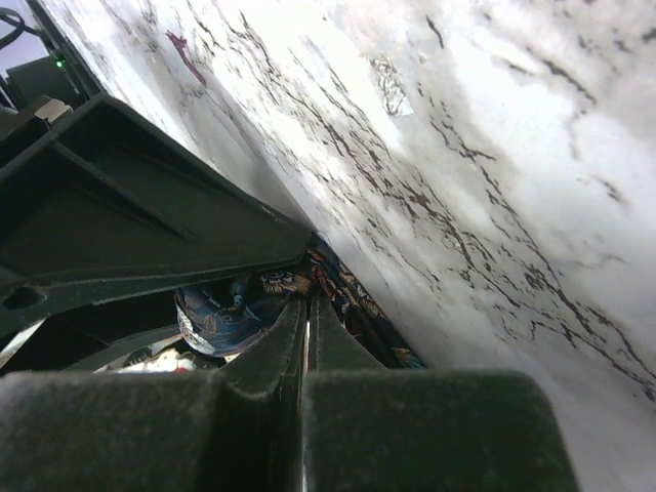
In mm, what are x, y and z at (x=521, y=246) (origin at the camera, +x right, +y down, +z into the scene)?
(33, 0, 68)

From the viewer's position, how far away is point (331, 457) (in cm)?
3.0

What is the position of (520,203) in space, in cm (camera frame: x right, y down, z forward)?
(3.0, -0.7, 6.4)

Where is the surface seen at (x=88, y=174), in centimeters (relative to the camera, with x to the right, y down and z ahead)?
(-7.3, -2.2, 12.1)

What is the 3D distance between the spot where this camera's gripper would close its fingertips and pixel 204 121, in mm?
95

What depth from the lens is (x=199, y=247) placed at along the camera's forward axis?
0.126 metres

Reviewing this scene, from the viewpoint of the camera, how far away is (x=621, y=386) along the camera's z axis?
0.221ft

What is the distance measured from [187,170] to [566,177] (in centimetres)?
11.6

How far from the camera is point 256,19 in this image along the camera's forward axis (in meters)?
0.097

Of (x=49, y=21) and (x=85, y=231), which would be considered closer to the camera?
(x=85, y=231)

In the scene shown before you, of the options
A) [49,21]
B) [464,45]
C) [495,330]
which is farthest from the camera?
[49,21]

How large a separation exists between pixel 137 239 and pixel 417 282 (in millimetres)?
84

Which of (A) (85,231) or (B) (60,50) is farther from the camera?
(B) (60,50)

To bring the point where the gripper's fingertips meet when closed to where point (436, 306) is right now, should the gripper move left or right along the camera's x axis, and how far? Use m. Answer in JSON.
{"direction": "right", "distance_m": 0.033}

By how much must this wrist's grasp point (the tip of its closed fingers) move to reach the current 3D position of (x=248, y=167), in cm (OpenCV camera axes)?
(-2.7, -5.2, 1.3)

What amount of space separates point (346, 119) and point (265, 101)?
0.039m

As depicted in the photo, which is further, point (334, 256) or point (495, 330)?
point (334, 256)

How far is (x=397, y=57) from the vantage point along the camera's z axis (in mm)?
68

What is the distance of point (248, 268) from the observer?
0.418 feet

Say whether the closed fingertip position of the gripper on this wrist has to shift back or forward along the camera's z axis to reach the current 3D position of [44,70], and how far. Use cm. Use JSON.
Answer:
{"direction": "forward", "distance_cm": 28.4}

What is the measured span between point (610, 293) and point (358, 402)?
0.158ft

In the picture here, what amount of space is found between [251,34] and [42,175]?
0.071 metres

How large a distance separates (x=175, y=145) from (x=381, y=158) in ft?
0.261

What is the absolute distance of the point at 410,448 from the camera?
30 millimetres

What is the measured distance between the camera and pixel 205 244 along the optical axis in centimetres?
12.7

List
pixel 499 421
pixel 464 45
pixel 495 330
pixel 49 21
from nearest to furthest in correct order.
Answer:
pixel 499 421, pixel 464 45, pixel 495 330, pixel 49 21

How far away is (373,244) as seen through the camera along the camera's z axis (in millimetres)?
112
